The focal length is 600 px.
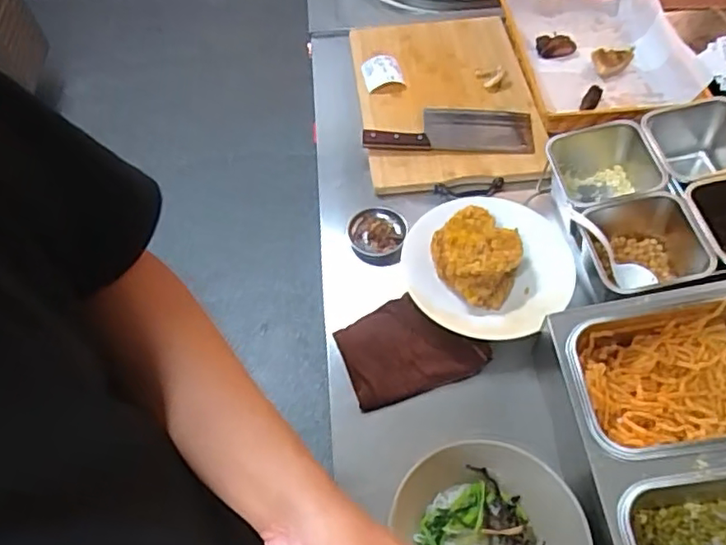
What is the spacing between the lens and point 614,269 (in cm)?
82.9

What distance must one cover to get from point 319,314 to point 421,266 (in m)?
0.920

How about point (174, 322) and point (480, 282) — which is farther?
point (480, 282)

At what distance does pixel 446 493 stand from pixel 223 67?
6.669 ft

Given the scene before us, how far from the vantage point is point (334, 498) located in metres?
0.395

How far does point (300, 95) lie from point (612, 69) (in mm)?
1244

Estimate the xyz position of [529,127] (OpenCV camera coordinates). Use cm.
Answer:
(28.3, -24.7, 102.1)

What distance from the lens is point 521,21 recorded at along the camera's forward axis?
116.8 cm

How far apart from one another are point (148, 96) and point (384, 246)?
185.1 centimetres

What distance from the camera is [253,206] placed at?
6.886 ft

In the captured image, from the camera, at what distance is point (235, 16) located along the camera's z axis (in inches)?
90.87

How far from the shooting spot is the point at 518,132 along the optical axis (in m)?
1.022

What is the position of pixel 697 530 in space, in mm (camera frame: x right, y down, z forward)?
(357, 275, 640)

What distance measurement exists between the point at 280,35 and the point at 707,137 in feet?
5.372

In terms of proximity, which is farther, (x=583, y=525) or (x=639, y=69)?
(x=639, y=69)

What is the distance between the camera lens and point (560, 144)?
88.3 cm

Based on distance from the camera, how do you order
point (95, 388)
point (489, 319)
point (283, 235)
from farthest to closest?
point (283, 235) → point (489, 319) → point (95, 388)

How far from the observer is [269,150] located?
2117 millimetres

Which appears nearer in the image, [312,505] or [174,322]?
[312,505]

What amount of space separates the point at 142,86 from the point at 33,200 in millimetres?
2321

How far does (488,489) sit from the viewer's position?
694 mm

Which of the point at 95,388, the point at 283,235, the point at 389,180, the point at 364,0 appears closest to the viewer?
the point at 95,388

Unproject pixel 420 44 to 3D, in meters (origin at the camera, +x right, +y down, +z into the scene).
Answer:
(0.111, -0.444, 1.168)
